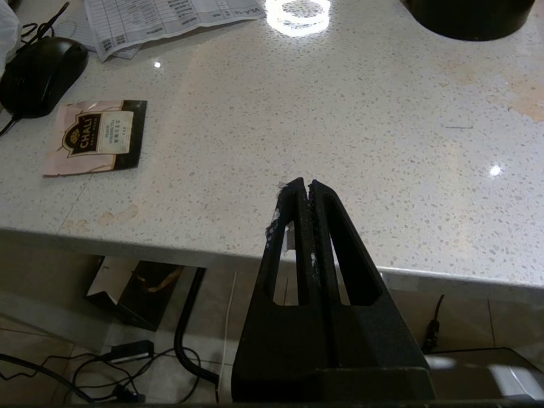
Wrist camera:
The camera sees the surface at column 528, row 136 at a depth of thirty-four centimetres.
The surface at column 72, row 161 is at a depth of thirty-seven centimetres.
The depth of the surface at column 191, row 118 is thirty-nine centimetres.
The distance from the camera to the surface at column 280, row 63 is forty-two centimetres.
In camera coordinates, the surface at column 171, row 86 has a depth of forty-one centimetres.
